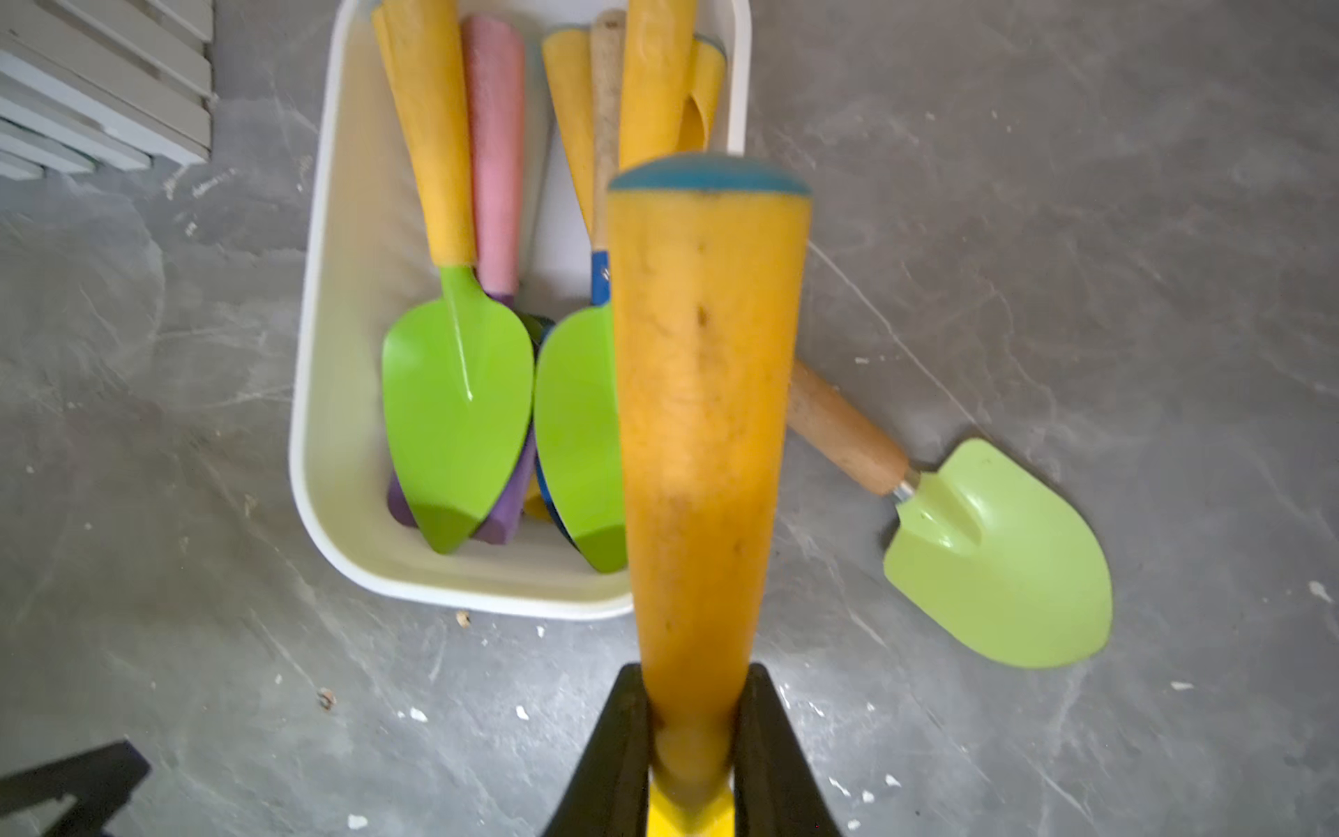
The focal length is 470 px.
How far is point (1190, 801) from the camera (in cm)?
20.3
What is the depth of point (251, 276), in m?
0.260
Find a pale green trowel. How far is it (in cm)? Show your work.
Position in the image: (997, 559)
Endpoints: (889, 579), (995, 447)
Size in the image = sqrt((995 - 889)^2 + (579 - 447)^2) = 169 px
True size: about 7.2 cm
Depth = focal length * true size / size in the image = 470 * 7.2 / 169 = 20.0 cm
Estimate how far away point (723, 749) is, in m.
0.085
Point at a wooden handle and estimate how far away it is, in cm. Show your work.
Position in the image: (825, 420)
Endpoints: (822, 452), (857, 411)
Size in the image = sqrt((857 - 822)^2 + (452 - 411)^2) = 54 px
True size: about 2.2 cm
Depth = focal length * true size / size in the image = 470 * 2.2 / 54 = 19.1 cm
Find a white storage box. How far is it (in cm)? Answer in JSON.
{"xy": [369, 271], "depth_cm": 20.3}
